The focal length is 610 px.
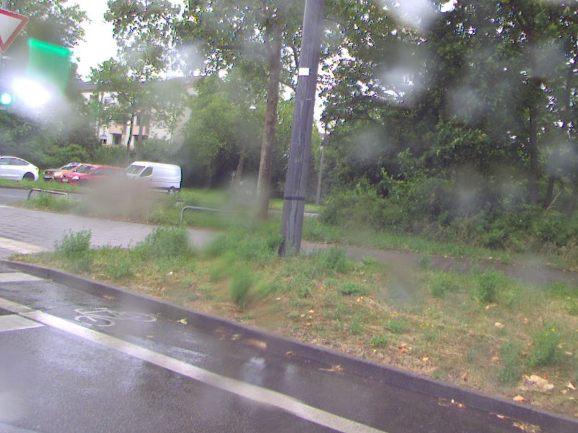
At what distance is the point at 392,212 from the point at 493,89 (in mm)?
4849

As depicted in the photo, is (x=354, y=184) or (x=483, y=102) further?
(x=354, y=184)

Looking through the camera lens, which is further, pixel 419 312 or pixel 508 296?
pixel 508 296

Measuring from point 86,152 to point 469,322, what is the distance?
247ft

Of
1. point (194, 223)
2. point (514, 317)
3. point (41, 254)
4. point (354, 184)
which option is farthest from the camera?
point (354, 184)

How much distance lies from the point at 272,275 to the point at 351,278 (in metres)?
1.14

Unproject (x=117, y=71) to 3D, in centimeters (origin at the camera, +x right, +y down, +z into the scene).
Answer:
(-1427, -1171, 5166)

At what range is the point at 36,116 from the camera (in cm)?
6031

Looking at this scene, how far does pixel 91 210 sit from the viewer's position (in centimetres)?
1728

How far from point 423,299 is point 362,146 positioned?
21906 mm

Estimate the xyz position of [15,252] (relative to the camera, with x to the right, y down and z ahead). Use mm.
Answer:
(-4405, 558, 10165)

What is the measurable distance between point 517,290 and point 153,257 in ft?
17.8

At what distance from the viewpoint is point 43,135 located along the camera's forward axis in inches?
2391

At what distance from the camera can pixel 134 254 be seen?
9.83 metres

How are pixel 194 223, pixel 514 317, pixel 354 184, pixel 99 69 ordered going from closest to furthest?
pixel 514 317 < pixel 194 223 < pixel 354 184 < pixel 99 69

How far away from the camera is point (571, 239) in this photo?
14324 mm

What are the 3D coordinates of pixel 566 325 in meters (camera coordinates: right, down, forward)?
(3.19, 1.21, 6.91)

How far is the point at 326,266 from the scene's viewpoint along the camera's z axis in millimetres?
9043

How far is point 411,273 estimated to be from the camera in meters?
9.24

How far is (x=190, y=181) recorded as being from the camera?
7667 centimetres

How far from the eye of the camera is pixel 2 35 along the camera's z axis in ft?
36.2

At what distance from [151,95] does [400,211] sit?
41111mm

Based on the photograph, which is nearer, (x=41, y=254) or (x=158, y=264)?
(x=158, y=264)
